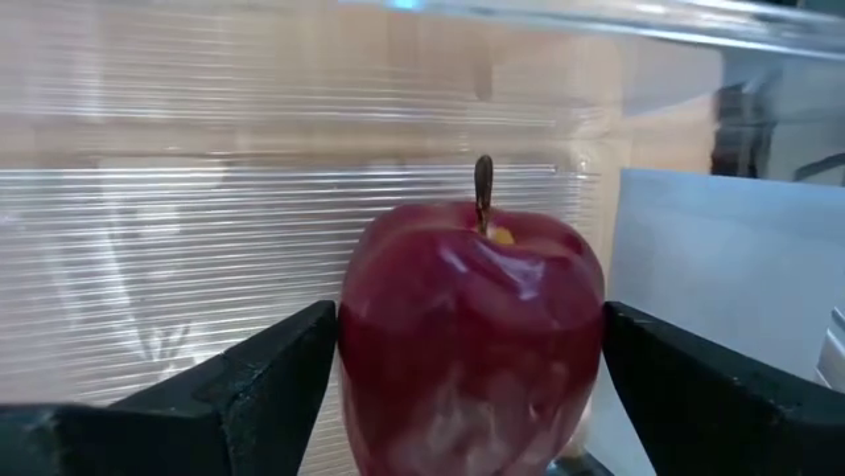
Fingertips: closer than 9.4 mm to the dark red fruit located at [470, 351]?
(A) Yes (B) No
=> (B) No
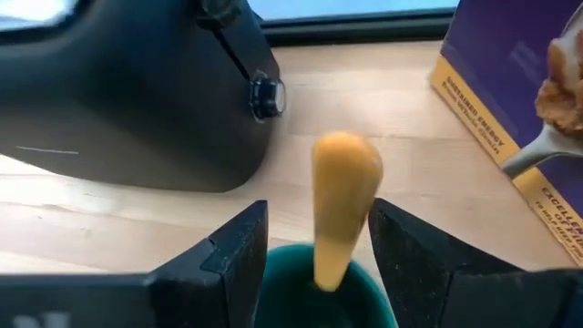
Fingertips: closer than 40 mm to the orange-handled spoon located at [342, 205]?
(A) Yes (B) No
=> (A) Yes
